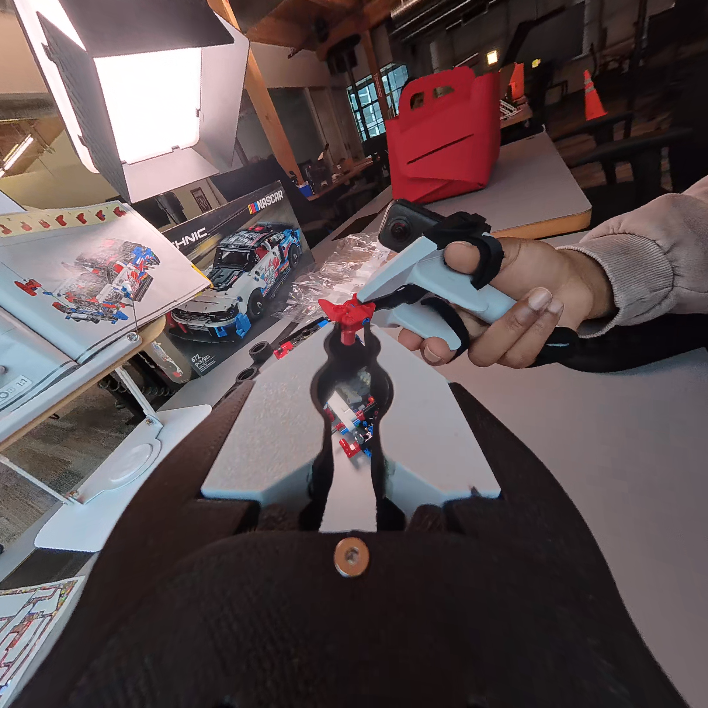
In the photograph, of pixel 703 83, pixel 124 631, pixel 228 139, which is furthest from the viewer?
pixel 703 83

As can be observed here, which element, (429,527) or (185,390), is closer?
(429,527)

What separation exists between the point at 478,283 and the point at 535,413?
0.17m

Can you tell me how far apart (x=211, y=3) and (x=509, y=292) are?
14.245 ft

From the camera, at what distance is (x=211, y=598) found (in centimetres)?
4.5

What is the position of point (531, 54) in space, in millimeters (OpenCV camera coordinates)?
(2506, -4225, 4184)

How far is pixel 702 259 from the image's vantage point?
215mm

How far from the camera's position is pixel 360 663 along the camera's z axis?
4.0 cm

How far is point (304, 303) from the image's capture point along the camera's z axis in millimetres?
657

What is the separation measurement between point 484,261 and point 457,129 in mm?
864

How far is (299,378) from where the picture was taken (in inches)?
3.81

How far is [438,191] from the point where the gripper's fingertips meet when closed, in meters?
0.96

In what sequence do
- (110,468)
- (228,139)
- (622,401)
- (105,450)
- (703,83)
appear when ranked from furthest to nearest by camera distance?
(105,450), (703,83), (228,139), (110,468), (622,401)

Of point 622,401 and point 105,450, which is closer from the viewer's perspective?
point 622,401

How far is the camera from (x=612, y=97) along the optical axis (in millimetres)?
3649

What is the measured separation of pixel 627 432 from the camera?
0.806ft

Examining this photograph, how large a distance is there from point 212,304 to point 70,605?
46.6 cm

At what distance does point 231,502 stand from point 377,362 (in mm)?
61

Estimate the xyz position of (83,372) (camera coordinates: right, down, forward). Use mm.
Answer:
(-317, 22, 347)

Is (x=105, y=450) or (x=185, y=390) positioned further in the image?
(x=105, y=450)

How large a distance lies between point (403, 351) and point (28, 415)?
416 millimetres

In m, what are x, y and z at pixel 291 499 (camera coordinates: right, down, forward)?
(-0.014, 0.033, 0.067)

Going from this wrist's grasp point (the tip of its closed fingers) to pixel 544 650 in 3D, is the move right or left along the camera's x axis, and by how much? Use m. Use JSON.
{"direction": "right", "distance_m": 0.026}

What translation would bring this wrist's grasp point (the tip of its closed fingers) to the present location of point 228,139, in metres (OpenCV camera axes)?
(-0.232, -0.383, 0.397)

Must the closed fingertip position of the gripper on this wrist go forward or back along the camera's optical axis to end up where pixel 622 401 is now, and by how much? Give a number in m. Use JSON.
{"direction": "forward", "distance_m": 0.116}

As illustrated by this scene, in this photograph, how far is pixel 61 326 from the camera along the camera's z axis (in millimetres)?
348

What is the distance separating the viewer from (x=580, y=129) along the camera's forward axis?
3.625 ft
